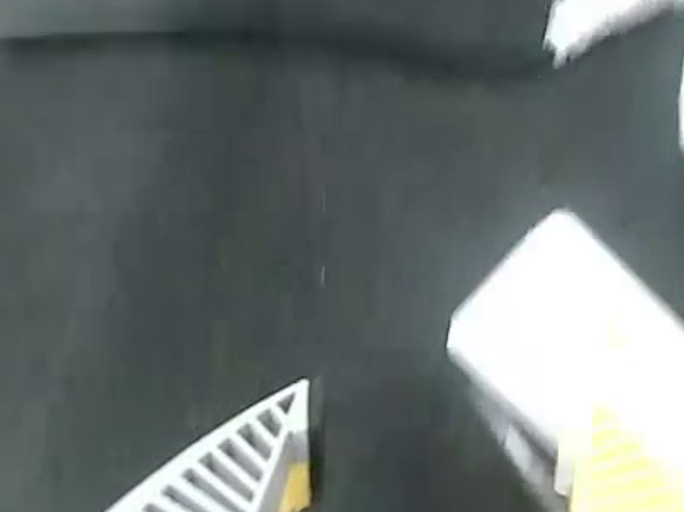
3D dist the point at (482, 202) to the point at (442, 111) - 2.4 centimetres.
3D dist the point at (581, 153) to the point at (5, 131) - 13.1 centimetres.
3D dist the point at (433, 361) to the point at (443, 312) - 1.1 centimetres.
